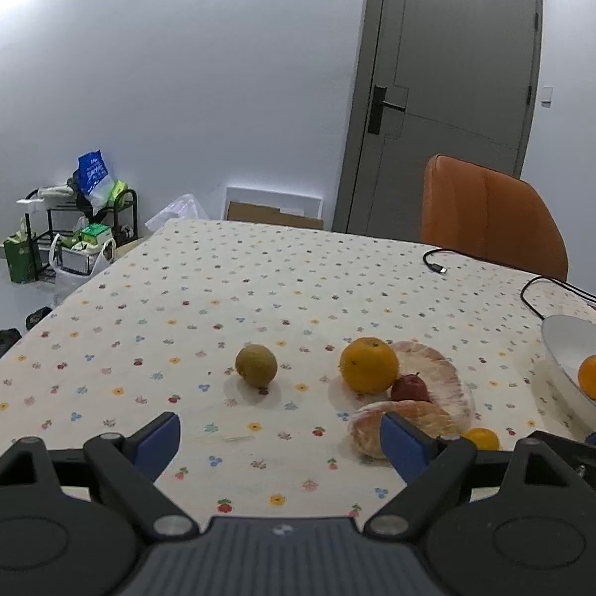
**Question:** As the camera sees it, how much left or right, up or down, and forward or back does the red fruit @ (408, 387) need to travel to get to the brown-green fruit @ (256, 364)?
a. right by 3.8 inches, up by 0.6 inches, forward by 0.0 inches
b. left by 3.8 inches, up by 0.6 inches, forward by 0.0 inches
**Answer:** b. left by 3.8 inches, up by 0.6 inches, forward by 0.0 inches

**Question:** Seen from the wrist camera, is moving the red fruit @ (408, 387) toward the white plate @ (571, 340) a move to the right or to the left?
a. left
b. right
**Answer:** b. right

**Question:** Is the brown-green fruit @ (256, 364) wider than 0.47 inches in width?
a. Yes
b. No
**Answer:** a. Yes

